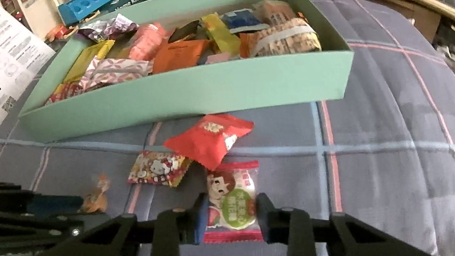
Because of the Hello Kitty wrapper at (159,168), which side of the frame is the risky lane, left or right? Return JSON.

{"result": "left"}

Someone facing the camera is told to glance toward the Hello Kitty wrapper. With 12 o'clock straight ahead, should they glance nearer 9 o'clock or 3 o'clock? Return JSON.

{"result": "3 o'clock"}

